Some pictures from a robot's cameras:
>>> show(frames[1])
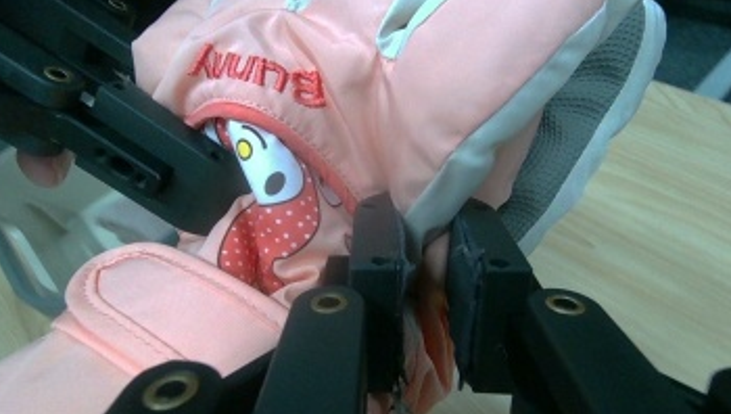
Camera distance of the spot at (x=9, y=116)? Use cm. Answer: 9.5
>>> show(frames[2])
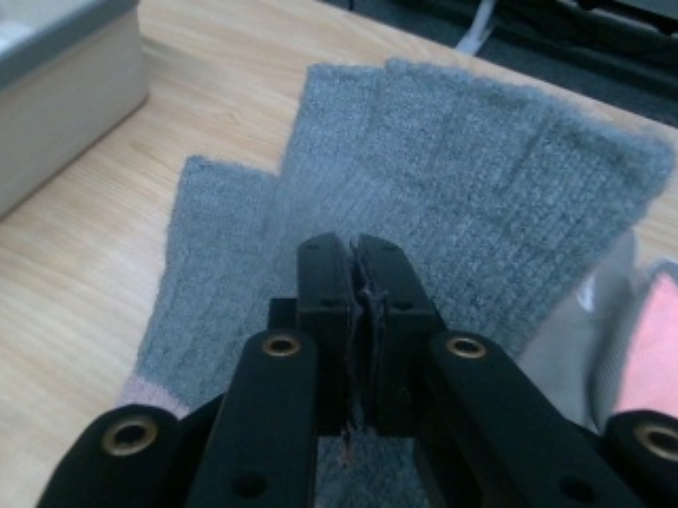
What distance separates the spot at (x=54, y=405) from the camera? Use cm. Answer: 20.4
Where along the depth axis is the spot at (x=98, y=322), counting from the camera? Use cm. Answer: 22.9
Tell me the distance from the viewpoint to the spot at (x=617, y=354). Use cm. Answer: 23.5
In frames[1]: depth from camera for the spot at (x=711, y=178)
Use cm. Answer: 31.5
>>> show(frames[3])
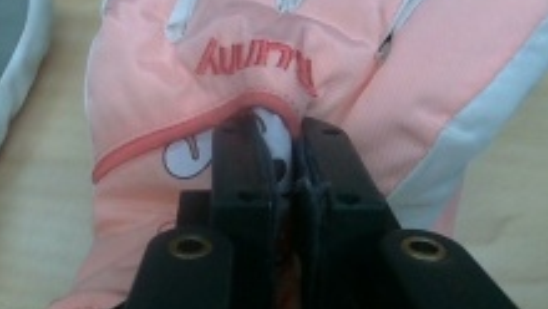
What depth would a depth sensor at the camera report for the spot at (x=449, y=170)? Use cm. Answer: 12.8
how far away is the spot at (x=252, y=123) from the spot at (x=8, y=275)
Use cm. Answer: 12.2
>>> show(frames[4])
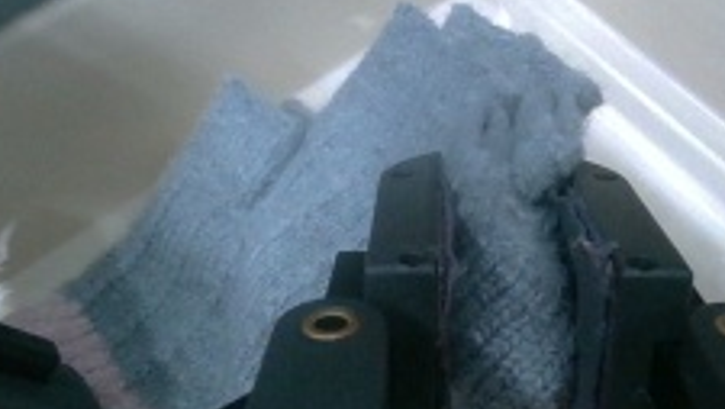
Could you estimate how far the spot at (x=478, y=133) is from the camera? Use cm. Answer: 9.5
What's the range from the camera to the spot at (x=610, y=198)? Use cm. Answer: 8.6
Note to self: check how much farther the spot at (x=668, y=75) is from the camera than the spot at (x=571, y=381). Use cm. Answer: 13.5
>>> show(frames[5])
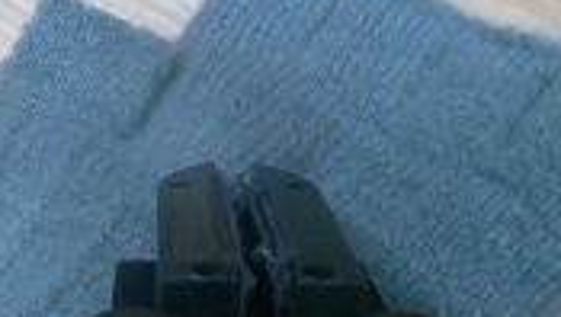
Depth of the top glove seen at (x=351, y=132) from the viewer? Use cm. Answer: 10.7
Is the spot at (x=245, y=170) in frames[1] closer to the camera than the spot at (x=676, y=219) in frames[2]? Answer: Yes.
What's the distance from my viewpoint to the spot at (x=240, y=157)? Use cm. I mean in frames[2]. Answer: 31.0
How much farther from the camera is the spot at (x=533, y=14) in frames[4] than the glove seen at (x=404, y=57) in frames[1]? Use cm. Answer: 14.9
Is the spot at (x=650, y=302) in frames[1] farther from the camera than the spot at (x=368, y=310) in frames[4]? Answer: Yes.
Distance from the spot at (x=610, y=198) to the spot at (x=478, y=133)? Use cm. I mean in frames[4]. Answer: 2.0
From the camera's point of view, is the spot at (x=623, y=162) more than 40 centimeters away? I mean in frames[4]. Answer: No.
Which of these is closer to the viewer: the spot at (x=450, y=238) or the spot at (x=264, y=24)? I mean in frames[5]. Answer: spot at (x=450, y=238)
